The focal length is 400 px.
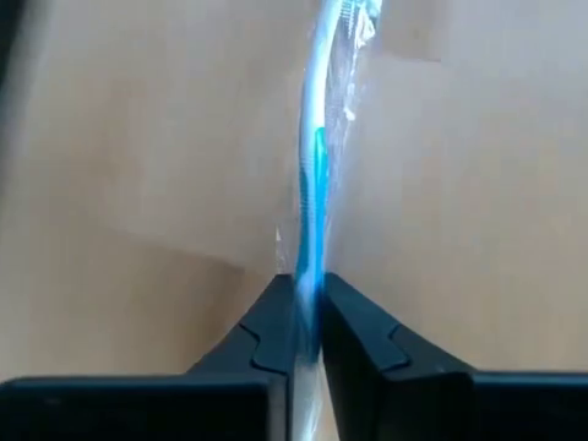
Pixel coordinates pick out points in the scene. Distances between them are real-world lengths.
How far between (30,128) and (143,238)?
5.1cm

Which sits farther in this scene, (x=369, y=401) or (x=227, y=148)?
(x=227, y=148)

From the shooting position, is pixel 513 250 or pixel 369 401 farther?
pixel 513 250

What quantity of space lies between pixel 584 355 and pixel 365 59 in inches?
3.75

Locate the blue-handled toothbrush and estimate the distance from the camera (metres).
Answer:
(312, 184), 0.099 metres

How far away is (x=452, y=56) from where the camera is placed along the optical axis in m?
0.110

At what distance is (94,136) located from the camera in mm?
117

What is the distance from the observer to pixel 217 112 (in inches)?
4.50

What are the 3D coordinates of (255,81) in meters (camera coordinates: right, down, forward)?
(-0.011, -0.040, 0.114)

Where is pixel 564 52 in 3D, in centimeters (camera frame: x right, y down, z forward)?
(7.1, -4.4, 10.8)

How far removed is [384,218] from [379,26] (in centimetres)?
5.4

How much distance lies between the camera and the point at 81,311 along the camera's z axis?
0.373 feet

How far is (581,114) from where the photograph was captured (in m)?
0.107

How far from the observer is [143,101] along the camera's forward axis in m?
0.116

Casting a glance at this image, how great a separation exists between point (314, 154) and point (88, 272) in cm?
7.5

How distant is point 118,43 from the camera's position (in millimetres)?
118

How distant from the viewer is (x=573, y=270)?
104 millimetres
